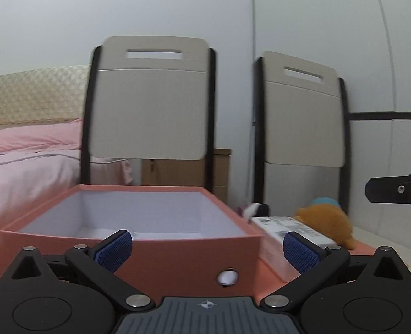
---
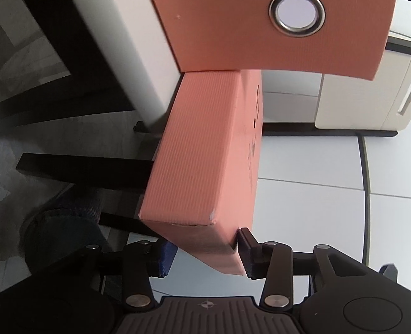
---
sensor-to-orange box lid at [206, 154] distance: 10.2 cm.
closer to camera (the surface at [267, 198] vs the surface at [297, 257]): The surface at [297, 257].
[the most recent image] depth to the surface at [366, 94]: 48.4 cm.
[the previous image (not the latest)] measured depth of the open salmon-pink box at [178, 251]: 22.9 cm.
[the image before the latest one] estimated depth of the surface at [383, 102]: 53.9 cm.
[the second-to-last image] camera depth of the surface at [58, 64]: 119.3 cm.
